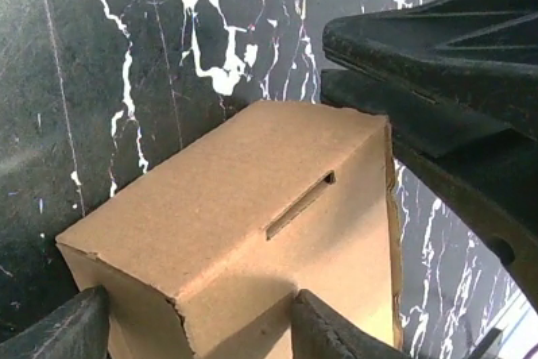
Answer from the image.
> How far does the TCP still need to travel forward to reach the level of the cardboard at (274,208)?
0.9cm in the pointing direction.
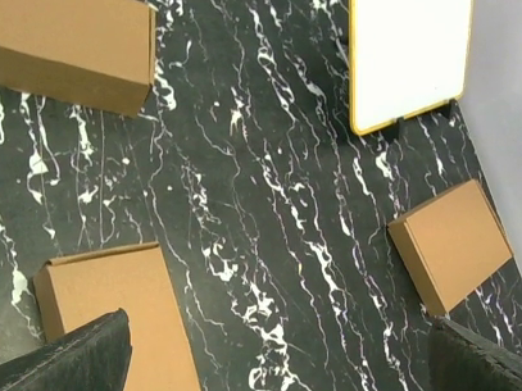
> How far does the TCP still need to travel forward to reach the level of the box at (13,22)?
32.9cm in the pointing direction.
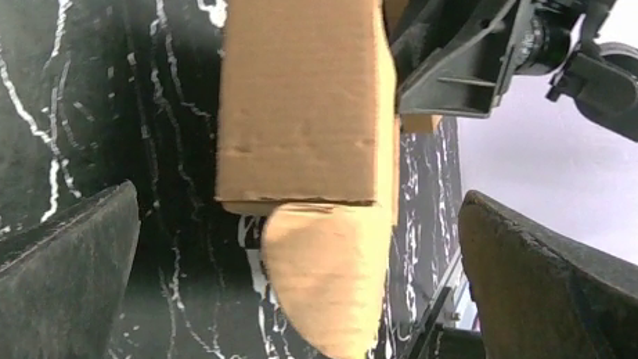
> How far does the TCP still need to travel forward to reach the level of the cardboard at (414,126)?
25.9cm in the pointing direction.
